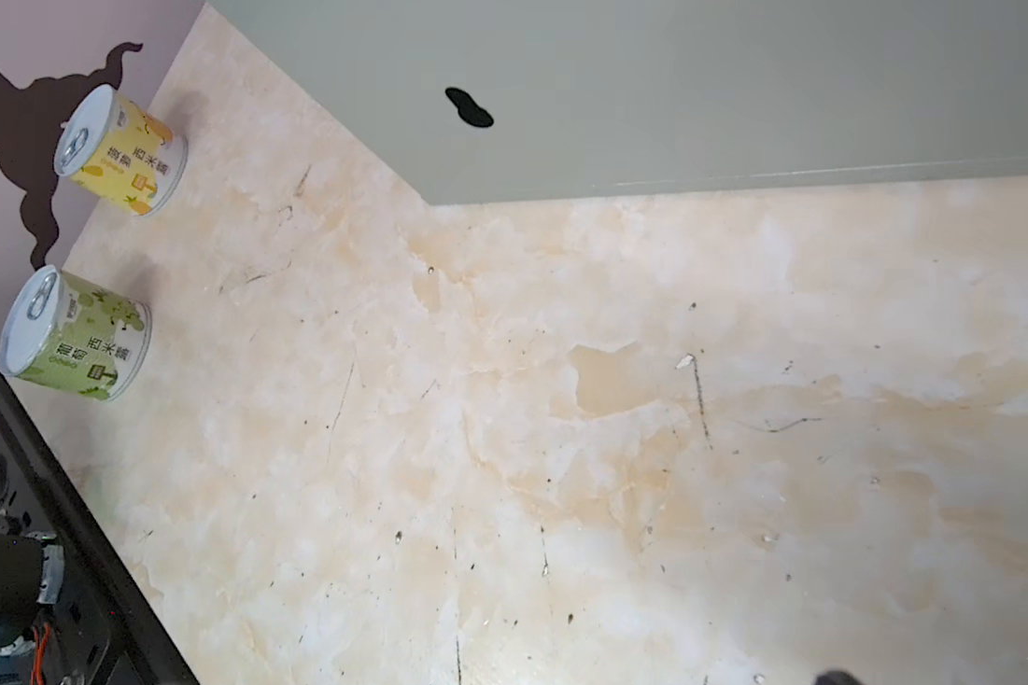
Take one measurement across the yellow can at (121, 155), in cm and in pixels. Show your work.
True span ≈ 7.1 cm
Opposite edges: (99, 197), (145, 112)
Span in pixels = √((145 - 99)² + (197 - 112)²) = 97 px
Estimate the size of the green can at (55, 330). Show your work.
True span ≈ 9.3 cm
Opposite edges: (9, 312), (140, 364)
Span in pixels = √((140 - 9)² + (364 - 312)²) = 141 px
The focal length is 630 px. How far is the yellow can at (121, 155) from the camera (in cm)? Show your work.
Depth = focal length × true span / span in pixels = 630 × 7.1 / 97 = 46.1 cm
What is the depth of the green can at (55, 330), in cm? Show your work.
Depth = focal length × true span / span in pixels = 630 × 9.3 / 141 = 41.6 cm
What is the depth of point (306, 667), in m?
0.29
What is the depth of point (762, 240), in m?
0.24
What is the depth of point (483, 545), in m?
0.26
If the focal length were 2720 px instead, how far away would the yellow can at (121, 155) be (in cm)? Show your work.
Depth = focal length × true span / span in pixels = 2720 × 7.1 / 97 = 199.1 cm
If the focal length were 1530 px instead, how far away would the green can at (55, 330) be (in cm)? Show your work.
Depth = focal length × true span / span in pixels = 1530 × 9.3 / 141 = 100.9 cm
